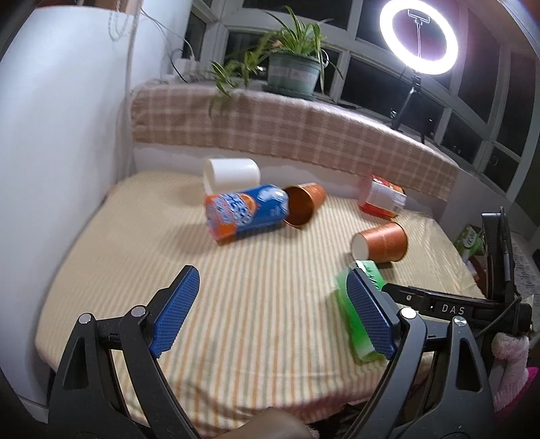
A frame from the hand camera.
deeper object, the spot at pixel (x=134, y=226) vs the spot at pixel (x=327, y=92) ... The spot at pixel (x=327, y=92).
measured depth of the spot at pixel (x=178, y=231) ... 30 cm.
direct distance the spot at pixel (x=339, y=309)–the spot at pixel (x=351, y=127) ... 36 cm.
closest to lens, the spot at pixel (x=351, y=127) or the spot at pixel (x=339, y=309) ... The spot at pixel (x=339, y=309).
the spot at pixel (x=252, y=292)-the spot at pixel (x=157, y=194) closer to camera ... The spot at pixel (x=252, y=292).
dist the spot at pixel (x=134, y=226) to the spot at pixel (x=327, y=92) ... 115 cm.
